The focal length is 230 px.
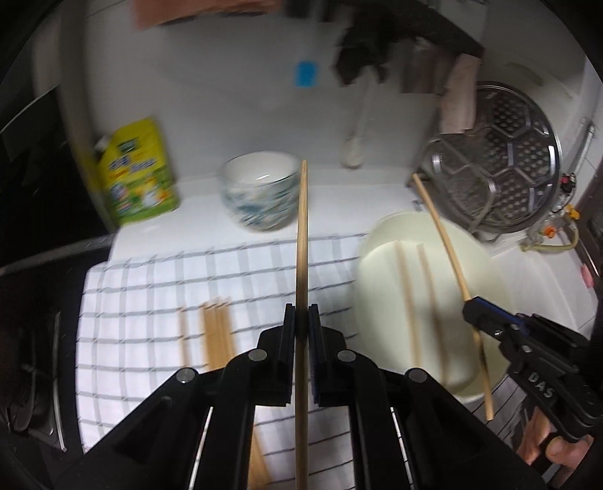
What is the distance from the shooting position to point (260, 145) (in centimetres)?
37.8

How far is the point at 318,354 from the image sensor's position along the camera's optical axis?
0.08m

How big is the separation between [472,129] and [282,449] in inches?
24.31

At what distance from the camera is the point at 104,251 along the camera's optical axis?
30.1 centimetres

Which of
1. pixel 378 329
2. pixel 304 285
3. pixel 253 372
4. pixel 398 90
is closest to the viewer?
pixel 253 372

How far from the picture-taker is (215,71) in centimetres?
25.0

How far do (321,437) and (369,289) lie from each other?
0.20 m

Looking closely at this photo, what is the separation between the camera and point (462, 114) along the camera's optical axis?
0.30 meters

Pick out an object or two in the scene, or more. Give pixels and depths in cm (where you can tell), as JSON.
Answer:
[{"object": "wooden chopstick", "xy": [302, 241], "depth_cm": 15.0}, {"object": "yellow-green pouch", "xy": [136, 173], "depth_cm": 30.4}, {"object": "cream bowl", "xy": [377, 271], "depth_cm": 32.3}, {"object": "checked cloth", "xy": [151, 302], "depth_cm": 26.4}, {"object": "metal steamer rack", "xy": [516, 162]}, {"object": "dark stove", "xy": [26, 339]}]

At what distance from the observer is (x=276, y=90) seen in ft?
1.00

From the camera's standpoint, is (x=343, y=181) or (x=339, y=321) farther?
(x=343, y=181)

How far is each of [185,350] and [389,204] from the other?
1.548 feet

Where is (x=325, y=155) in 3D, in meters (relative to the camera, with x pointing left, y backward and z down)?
(-0.050, -0.434, -0.195)

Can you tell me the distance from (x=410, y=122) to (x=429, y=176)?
175 millimetres

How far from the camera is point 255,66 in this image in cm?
26.3

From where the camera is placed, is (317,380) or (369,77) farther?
(369,77)

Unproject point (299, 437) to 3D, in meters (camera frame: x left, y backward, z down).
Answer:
(0.001, -0.094, 0.099)

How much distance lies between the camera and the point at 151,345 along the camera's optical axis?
23.1cm
